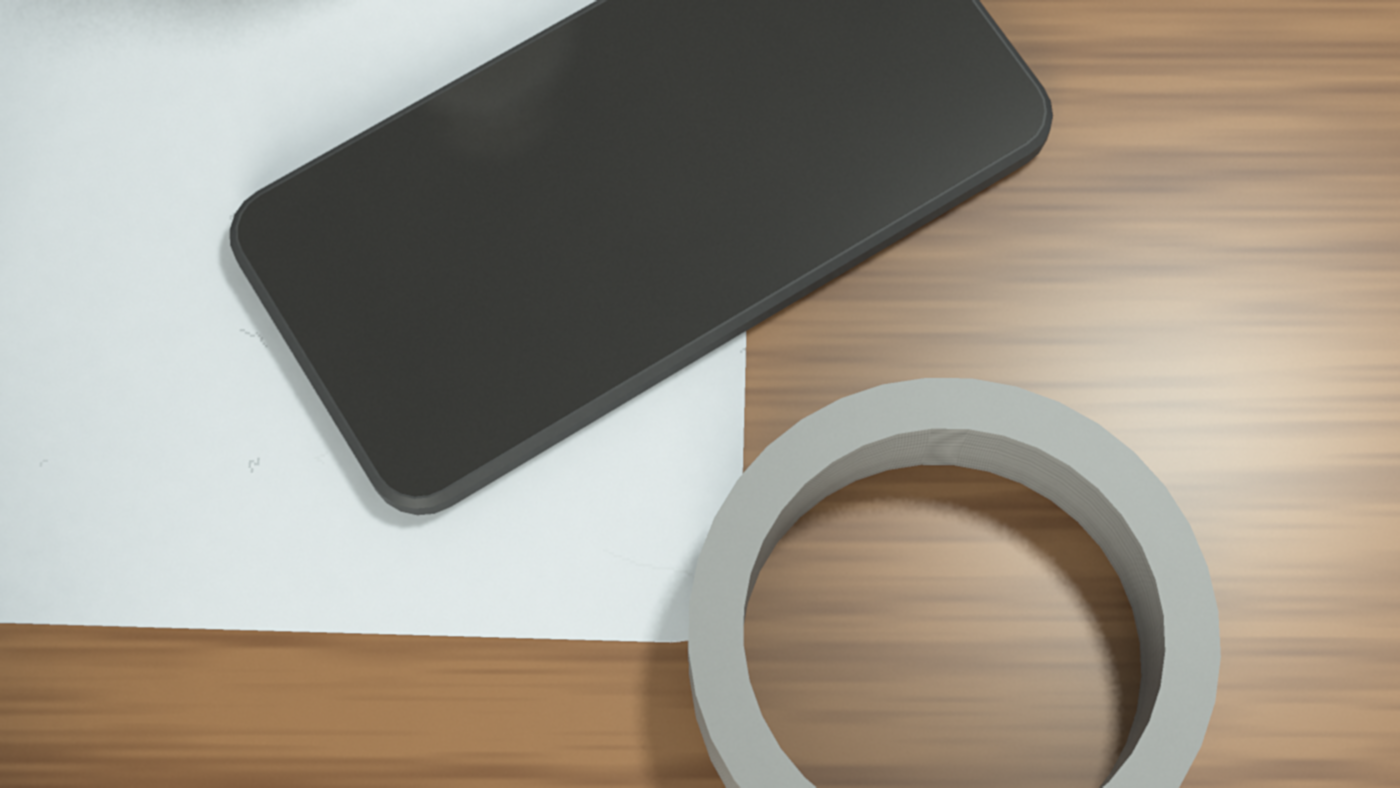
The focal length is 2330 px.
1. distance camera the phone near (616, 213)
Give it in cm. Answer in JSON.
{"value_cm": 46.0}
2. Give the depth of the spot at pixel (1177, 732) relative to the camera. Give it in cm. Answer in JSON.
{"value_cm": 41.3}
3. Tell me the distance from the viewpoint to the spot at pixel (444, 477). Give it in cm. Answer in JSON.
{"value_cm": 44.4}
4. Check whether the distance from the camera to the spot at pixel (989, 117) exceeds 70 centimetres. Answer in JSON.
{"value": false}
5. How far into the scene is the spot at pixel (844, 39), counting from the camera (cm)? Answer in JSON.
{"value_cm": 47.2}
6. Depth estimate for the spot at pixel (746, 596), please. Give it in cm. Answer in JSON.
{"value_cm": 42.3}
